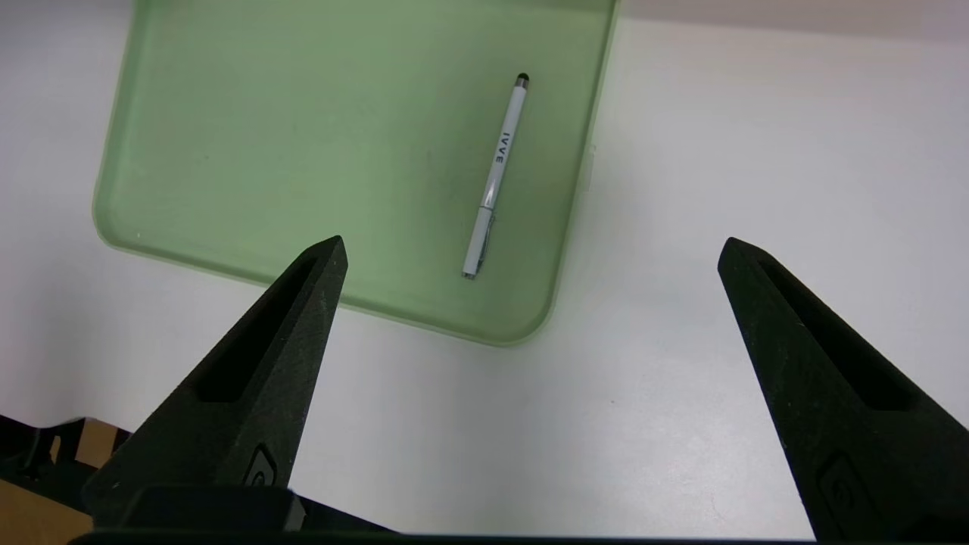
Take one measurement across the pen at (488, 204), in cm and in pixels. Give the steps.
Real size: about 13.9 cm
Endpoints: (469, 278), (524, 74)
Apparent size = sqrt((524 - 469)^2 + (278 - 74)^2) = 211 px
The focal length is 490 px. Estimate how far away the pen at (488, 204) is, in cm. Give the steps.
Distance from the camera = focal length * real size / apparent size = 490 * 13.9 / 211 = 32.3 cm
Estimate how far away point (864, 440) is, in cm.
6.9
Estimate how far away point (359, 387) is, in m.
0.346
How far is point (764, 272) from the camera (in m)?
0.103
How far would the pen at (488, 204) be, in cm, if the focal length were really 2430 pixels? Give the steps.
Distance from the camera = focal length * real size / apparent size = 2430 * 13.9 / 211 = 160.1 cm
